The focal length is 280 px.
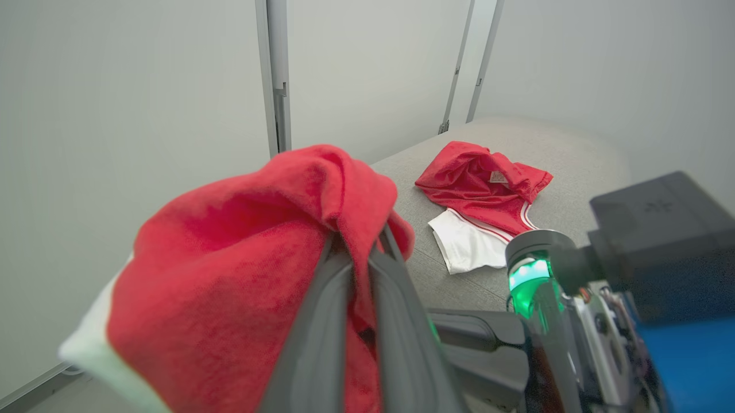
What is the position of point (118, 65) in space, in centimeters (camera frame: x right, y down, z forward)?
(-37.5, -20.2, 40.8)

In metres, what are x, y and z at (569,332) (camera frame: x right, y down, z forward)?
(0.084, 0.055, 0.112)

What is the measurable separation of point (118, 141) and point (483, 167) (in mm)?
593

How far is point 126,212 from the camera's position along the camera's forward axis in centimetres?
49.1

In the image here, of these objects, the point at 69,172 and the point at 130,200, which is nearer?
the point at 69,172

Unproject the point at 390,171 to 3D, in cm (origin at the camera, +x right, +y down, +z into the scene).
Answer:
(5.5, -6.0, 61.8)

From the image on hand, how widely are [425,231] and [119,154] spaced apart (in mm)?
518

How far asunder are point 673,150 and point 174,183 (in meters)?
1.531

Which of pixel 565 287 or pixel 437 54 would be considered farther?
pixel 437 54

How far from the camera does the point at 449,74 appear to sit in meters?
1.374

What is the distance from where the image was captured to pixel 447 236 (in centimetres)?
42.5

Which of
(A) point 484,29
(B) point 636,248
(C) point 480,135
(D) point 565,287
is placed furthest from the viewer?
(A) point 484,29

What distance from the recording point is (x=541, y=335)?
0.118 m

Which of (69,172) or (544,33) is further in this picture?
(544,33)

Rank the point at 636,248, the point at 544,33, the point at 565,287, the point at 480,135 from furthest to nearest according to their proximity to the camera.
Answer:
the point at 544,33 → the point at 480,135 → the point at 565,287 → the point at 636,248

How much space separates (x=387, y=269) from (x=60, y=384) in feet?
2.724

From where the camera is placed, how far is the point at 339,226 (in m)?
0.085

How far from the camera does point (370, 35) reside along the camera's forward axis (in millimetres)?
830

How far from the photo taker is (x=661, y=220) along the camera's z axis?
0.065 m

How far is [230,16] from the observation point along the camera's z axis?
512 millimetres

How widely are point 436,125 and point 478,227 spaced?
1.149 meters

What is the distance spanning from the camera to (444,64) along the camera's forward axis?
4.228 ft

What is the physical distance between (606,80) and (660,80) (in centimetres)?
16.0
